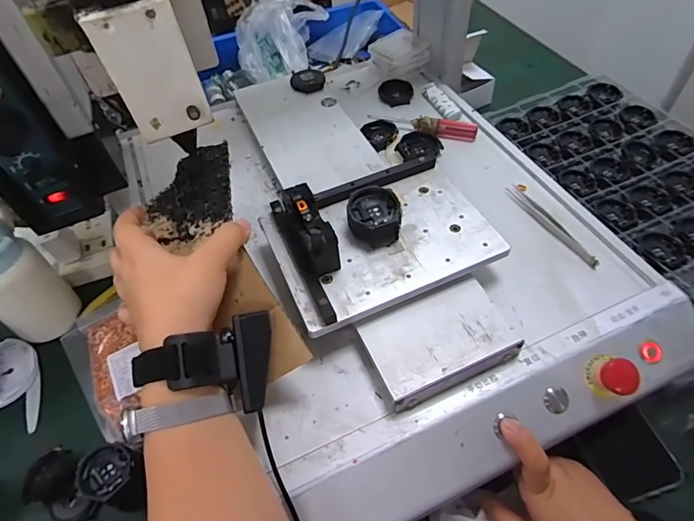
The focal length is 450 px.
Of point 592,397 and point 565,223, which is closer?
point 592,397

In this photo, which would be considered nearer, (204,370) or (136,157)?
(204,370)

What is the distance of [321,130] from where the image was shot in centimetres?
56.3

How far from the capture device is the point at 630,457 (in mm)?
505

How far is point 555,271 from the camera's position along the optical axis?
1.423 feet

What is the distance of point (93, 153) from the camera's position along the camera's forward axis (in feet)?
1.685

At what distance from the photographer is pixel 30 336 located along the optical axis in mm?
581

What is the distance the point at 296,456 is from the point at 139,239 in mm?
202

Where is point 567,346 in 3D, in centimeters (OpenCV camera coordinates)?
(19.1, 7.4, 38.3)

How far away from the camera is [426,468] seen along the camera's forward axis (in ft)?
1.135

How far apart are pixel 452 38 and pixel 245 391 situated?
52.8 cm

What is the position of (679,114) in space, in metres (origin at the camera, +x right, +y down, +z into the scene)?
(0.903, -0.396, 1.196)

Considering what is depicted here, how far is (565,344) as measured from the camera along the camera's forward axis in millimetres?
386

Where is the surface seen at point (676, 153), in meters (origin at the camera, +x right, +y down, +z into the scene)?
(0.456, -0.147, 0.609)

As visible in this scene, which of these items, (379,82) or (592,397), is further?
(379,82)

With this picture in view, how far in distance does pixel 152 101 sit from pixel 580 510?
0.446 m

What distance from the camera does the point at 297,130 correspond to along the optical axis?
0.564 metres

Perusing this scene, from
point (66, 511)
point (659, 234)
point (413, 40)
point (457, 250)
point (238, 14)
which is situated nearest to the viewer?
point (457, 250)

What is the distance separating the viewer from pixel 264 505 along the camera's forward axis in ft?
0.949

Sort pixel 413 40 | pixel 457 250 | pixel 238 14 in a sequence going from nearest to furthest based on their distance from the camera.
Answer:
pixel 457 250 < pixel 413 40 < pixel 238 14

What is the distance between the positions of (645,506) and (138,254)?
0.511m

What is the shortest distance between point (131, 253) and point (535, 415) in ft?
1.113

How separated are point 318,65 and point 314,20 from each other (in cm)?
9.7
